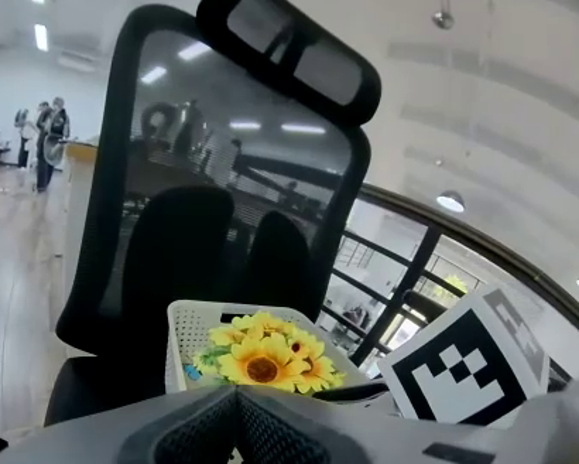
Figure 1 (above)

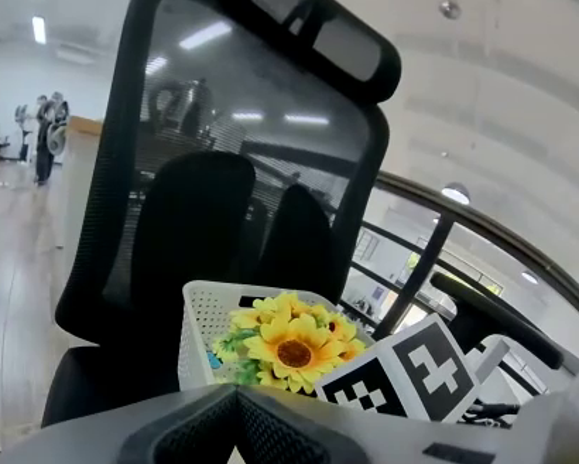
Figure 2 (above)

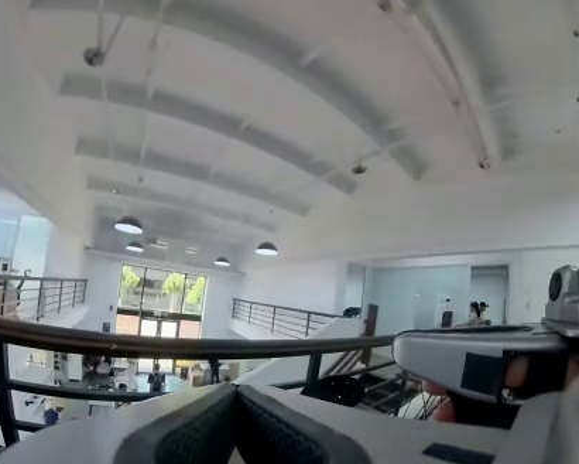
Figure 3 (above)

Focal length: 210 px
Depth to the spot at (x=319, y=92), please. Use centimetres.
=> 280.5cm.
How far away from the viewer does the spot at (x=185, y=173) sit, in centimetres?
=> 440.2cm.
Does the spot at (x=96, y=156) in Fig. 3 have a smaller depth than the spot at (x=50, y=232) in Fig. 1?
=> No.
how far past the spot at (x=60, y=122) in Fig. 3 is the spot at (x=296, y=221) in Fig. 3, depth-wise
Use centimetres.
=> 455.6cm.
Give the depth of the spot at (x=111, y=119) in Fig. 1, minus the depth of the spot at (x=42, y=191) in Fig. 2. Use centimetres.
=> -141.1cm.
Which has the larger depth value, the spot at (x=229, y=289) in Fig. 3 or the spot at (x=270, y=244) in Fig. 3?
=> The spot at (x=229, y=289) in Fig. 3.
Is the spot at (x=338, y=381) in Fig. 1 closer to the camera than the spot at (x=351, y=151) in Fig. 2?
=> Yes.
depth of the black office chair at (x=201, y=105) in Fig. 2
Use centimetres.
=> 24.3cm.
